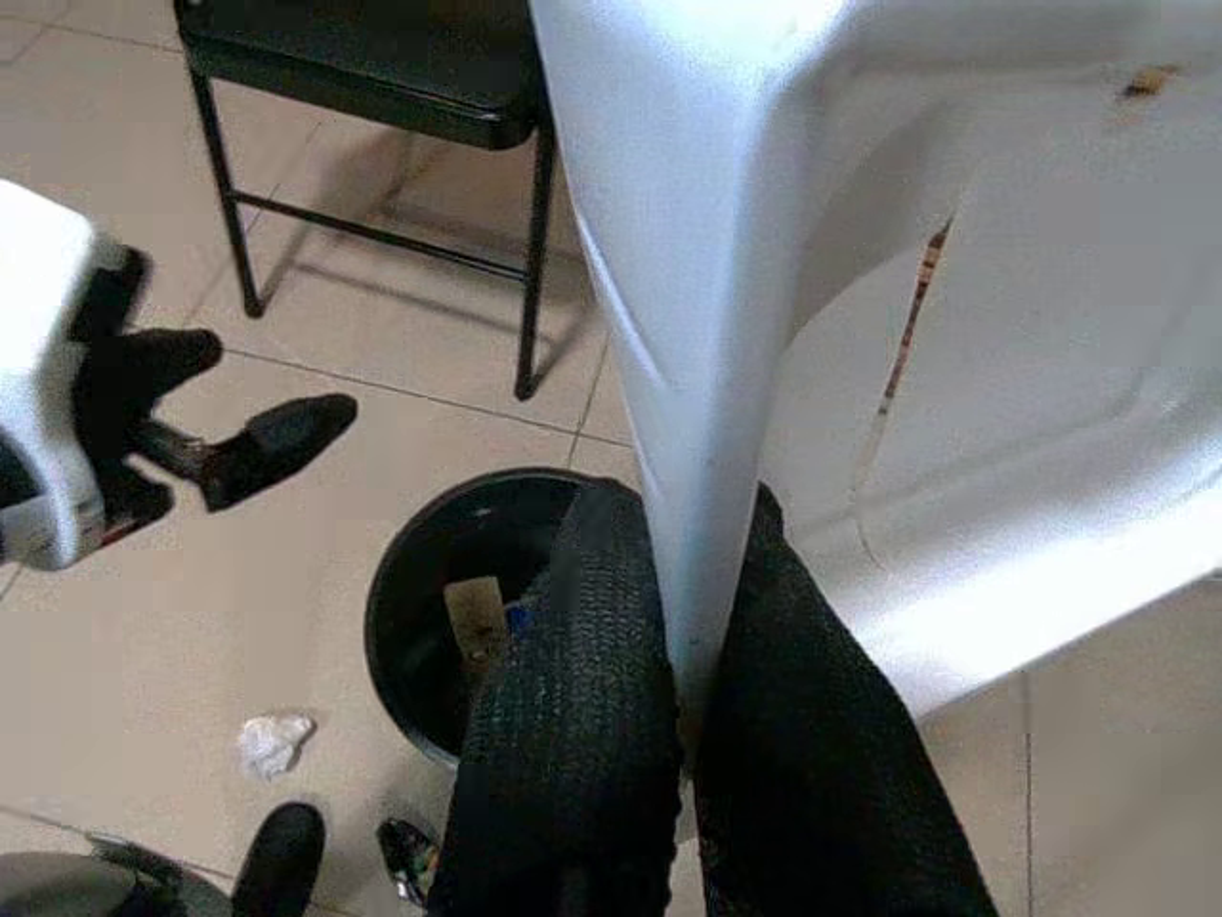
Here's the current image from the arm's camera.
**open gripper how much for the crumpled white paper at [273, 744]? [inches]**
Roughly 2.5in.

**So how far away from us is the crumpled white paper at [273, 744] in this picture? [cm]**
I'd estimate 76.4cm.

